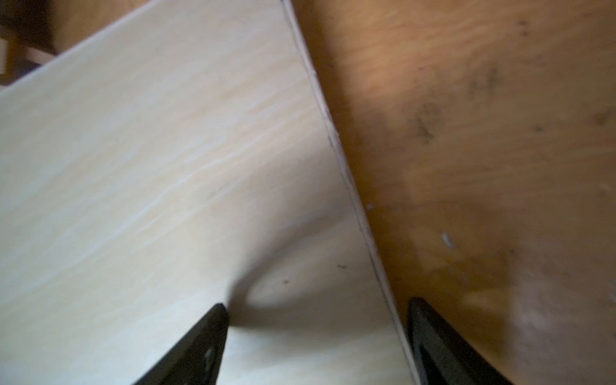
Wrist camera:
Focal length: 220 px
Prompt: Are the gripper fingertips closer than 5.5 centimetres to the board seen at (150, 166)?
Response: No.

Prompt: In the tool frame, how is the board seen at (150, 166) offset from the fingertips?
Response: 8.1 centimetres to the left; 5.2 centimetres up; 3.4 centimetres forward.

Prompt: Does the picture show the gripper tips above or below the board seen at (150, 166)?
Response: Below.

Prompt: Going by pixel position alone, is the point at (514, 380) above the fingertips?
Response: No.

